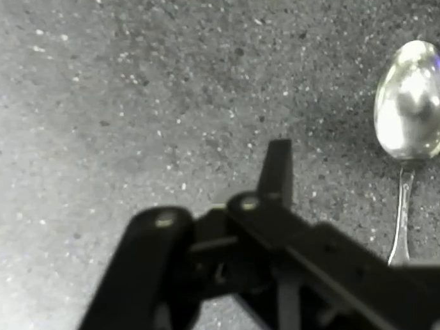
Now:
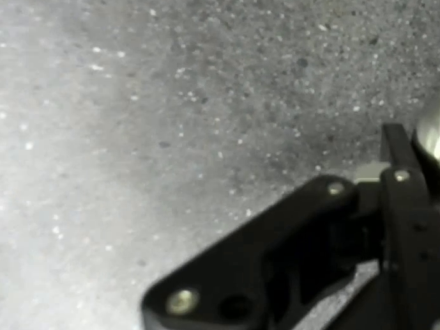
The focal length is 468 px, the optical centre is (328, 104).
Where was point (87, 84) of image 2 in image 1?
[27, 64]
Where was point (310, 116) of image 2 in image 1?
[244, 99]
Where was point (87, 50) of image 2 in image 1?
[29, 32]
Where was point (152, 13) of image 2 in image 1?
[98, 0]
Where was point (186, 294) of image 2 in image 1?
on the gripper
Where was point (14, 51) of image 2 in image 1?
out of view
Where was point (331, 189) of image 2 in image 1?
on the gripper
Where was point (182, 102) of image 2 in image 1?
[124, 84]
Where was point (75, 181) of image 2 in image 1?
[11, 158]
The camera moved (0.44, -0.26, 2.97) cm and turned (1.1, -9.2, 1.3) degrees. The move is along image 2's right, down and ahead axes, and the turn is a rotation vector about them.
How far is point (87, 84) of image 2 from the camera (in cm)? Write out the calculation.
Match in image 1: (27, 64)
Lens distortion: small
With the camera's turn undone = (27, 64) rotated by (-1.1, 9.2, -1.3) degrees = (124, 81)
Shift in x = 124 - 87 = 37 px
Pixels from centre = 124 - 328 = -204 px
Depth = (focal length * move right - pixels from centre * move ahead) / shift = (468 * 0.44 - (-204) * 2.97) / 37 = (205.92 - (-605.88)) / 37 = 811.8 / 37 = 21.9 cm
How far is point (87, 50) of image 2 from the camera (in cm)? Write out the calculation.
Match in image 1: (29, 32)
Lens distortion: small
With the camera's turn undone = (29, 32) rotated by (-1.1, 9.2, -1.3) degrees = (125, 52)
Shift in x = 125 - 87 = 38 px
Pixels from centre = 125 - 328 = -203 px
Depth = (focal length * move right - pixels from centre * move ahead) / shift = (468 * 0.44 - (-203) * 2.97) / 38 = (205.92 - (-602.91)) / 38 = 808.83 / 38 = 21.3 cm
